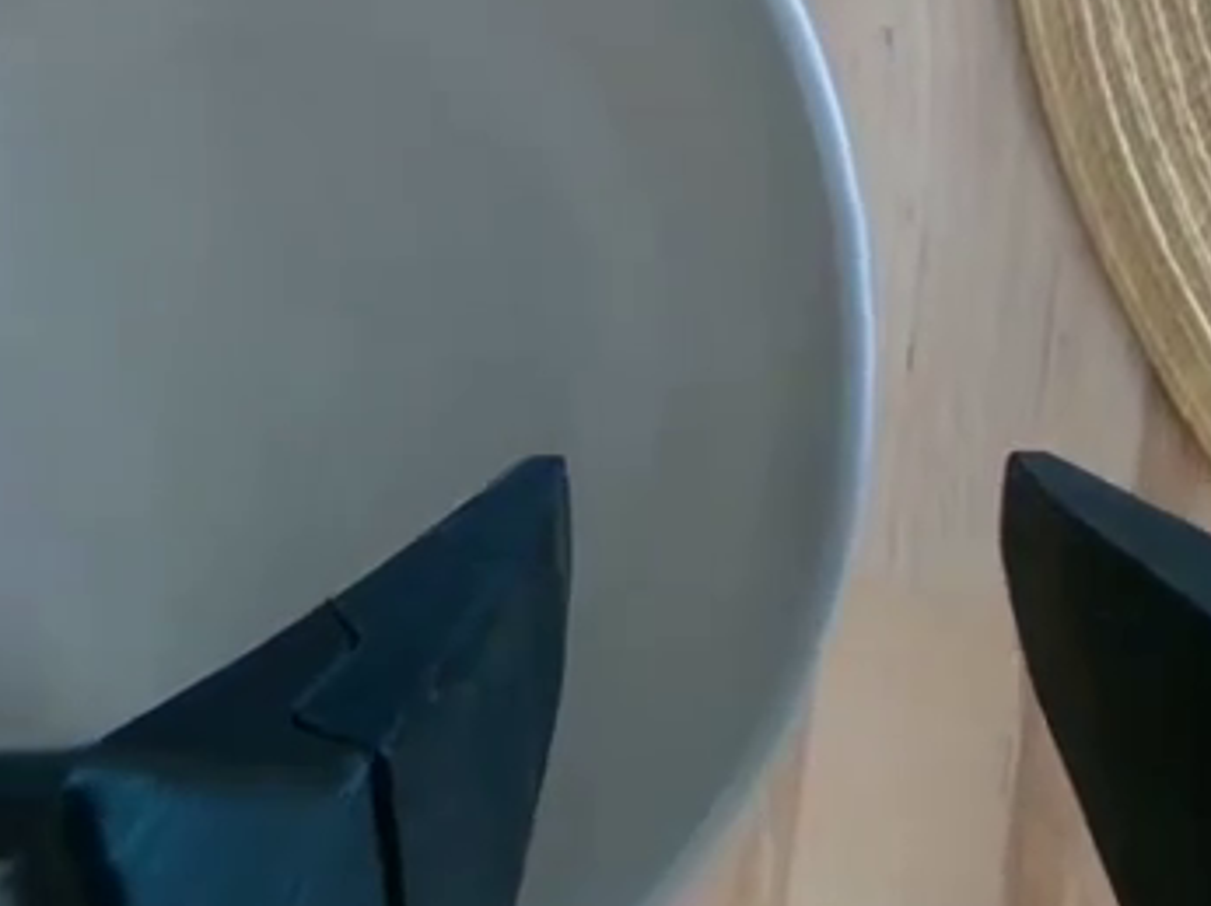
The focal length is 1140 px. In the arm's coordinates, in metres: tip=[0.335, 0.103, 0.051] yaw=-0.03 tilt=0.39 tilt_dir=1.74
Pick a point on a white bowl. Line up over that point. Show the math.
White bowl: at (225, 169)
Where the gripper would land: (807, 458)
Gap right in the picture ≈ -0.086 m
Gap up in the picture ≈ 0.042 m
Picture right, in the arm's axes = (cos(yaw), sin(yaw)) = (cos(-0.03), sin(-0.03)) = (1.000, -0.030)
Picture up, in the arm's axes = (-sin(yaw), cos(yaw)) = (0.030, 1.000)
Move = gap right * picture right + gap up * picture up = -0.086 * (1.000, -0.030) + 0.042 * (0.030, 1.000) = (-0.085, 0.045) m
New position = tip + move = (0.335, 0.103) + (-0.085, 0.045) = (0.250, 0.148) m
Length of the move = sqrt((-0.085)^2 + 0.045^2) = 0.096 m
Lined up before the move (within 0.02 m)? 0.096 >= 0.02, so no
